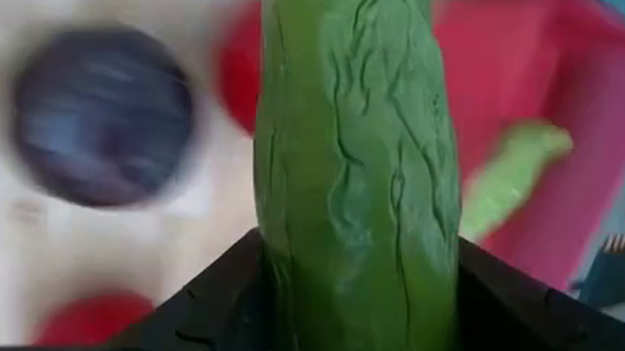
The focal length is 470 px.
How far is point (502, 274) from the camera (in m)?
0.080
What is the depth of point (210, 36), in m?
0.195
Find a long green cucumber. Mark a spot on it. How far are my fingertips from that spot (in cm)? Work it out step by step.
Where the fingertips would meet: at (354, 250), depth ≈ 10.9 cm
Long green cucumber: at (354, 144), depth ≈ 7.3 cm
Ahead = object depth - fingertip depth = 7.3 - 10.9 = -3.6 cm
Right of the fingertips ≈ -0.4 cm
Down from the fingertips ≈ -2.3 cm
Distance = √(ahead² + right² + down²) = √((-3.6)² + (-0.4)² + (-2.3)²) = 4.3 cm
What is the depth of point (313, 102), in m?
0.075
